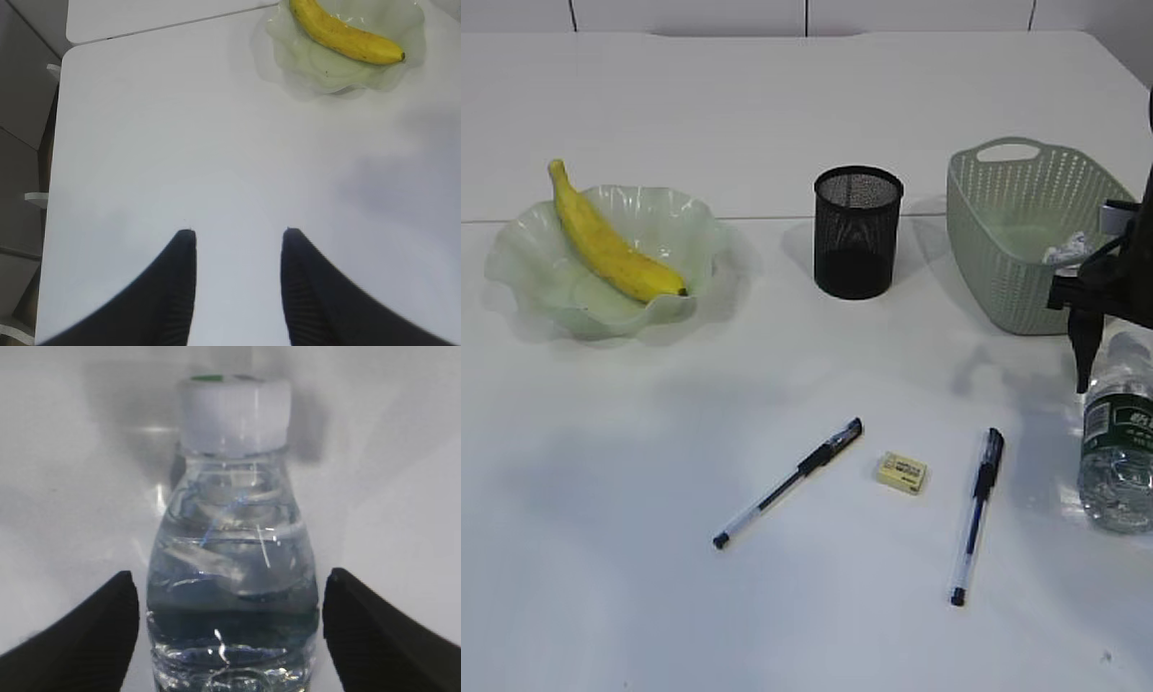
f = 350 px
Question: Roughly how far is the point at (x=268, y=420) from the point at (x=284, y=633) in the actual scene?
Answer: 6.7 cm.

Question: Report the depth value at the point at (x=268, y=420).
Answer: 8.9 cm.

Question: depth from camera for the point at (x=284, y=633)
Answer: 11.3 cm.

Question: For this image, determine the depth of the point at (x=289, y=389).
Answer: 12.6 cm.

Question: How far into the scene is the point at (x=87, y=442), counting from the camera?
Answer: 12.9 cm.

